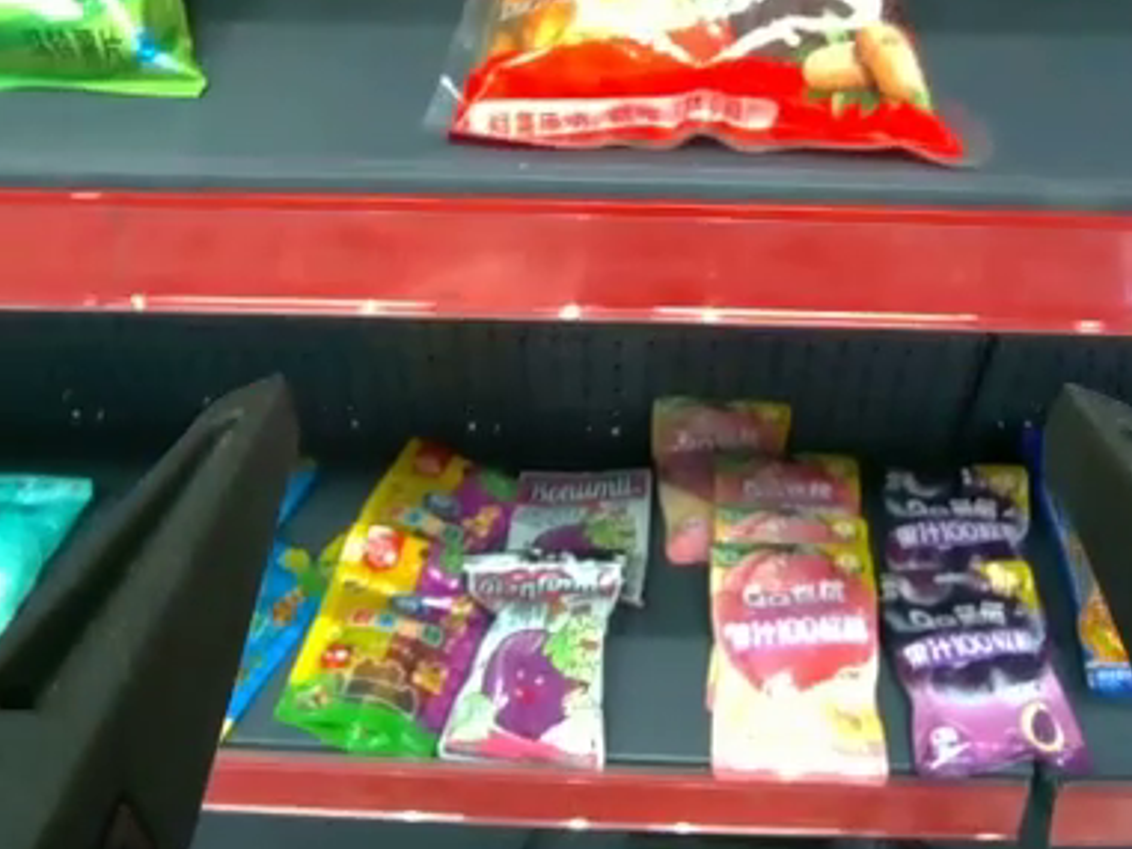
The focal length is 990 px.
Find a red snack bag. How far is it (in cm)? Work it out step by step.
Pixel: (693, 28)
Opposite edges: (465, 17), (910, 36)
Apparent span = sqrt((910 - 465)^2 + (36 - 17)^2) = 445 px
True span: about 15.9 cm
Distance from the camera = focal length * true span / apparent span = 990 * 15.9 / 445 = 35.4 cm
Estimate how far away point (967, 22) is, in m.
0.430
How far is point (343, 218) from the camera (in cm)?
32.6
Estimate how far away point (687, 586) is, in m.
0.716
